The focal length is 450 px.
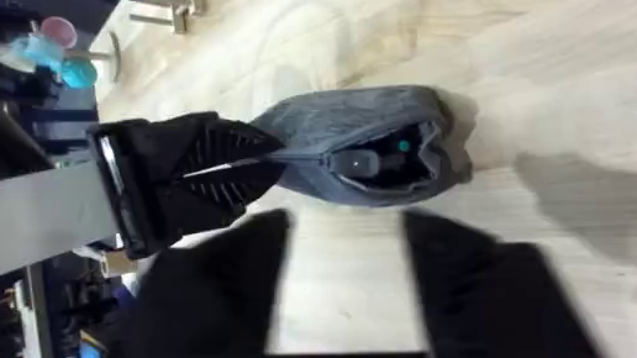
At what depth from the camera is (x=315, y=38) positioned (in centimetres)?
42.7

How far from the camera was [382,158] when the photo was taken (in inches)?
11.44

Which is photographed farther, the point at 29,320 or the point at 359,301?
the point at 29,320

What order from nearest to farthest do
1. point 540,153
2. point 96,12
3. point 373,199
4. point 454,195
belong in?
point 540,153
point 373,199
point 454,195
point 96,12

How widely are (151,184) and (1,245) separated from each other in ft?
0.311

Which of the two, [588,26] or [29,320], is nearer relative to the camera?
[588,26]

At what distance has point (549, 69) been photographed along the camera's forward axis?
257 mm

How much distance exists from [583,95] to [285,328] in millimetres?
404

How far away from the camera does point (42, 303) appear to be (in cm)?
221.9

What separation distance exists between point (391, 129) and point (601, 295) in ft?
0.507

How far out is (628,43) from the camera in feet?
0.737

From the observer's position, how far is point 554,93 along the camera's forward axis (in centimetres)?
25.7

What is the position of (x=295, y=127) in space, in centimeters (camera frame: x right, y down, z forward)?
(-1.7, -3.8, 33.6)

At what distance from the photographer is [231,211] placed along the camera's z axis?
33.9 cm

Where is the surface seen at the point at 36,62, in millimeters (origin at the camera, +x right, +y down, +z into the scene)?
(-531, -220, 886)

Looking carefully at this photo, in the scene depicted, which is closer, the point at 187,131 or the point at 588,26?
the point at 588,26

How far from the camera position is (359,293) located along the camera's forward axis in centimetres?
41.4

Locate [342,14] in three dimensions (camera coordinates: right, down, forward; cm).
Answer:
(2.1, -14.3, 39.3)

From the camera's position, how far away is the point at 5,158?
1.016 ft

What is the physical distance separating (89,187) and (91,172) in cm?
1.1

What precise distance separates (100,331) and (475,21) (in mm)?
1835

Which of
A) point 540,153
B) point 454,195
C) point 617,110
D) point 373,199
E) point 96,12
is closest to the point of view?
point 617,110

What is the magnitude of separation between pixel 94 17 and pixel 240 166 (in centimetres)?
221.7
